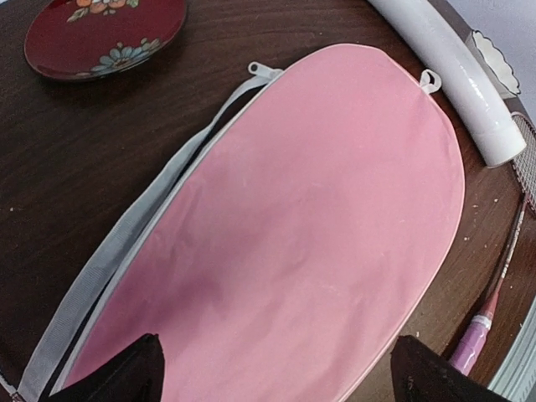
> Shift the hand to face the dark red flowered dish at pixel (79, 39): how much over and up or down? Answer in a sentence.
Move the gripper 17.8 cm to the left and 15.1 cm up.
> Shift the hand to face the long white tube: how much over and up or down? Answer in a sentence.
Move the gripper 17.8 cm to the right and 19.3 cm up.
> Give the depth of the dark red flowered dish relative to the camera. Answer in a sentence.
The camera is 17.8 cm from the dark red flowered dish.
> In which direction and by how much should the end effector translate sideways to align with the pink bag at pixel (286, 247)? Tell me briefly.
0.5 cm to the right.
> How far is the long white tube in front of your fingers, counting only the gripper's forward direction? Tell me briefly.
About 28.9 cm, forward only.
